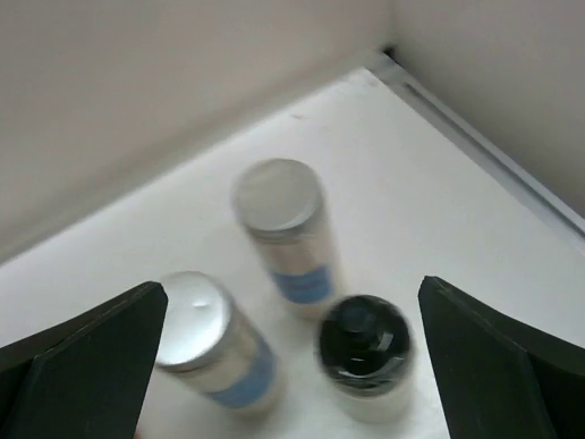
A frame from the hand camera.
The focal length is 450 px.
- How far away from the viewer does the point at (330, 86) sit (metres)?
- 0.564 metres
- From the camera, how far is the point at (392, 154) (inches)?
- 18.9 inches
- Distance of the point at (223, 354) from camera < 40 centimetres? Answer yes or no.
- Yes
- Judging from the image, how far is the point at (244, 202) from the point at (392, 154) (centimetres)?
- 24.4 centimetres
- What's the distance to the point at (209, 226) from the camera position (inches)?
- 18.7 inches
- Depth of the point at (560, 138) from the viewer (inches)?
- 16.4 inches
